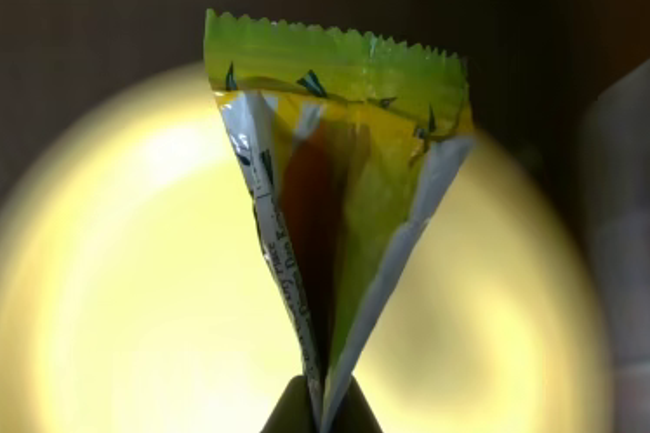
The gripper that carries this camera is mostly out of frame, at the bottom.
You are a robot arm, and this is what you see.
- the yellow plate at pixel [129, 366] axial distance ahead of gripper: 9.0 cm.
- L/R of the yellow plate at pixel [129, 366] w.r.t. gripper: Left.
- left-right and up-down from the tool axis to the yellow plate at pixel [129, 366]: Left: 6.7 cm; down: 6.2 cm.
